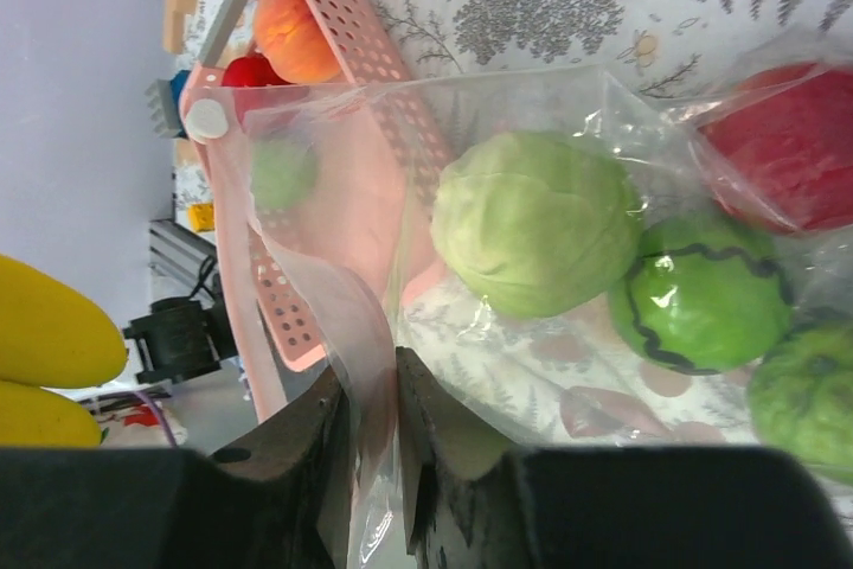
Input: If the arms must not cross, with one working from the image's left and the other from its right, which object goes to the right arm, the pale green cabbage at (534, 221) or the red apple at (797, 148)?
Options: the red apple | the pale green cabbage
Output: the red apple
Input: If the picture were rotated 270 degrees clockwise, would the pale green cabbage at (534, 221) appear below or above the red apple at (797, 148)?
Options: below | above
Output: below
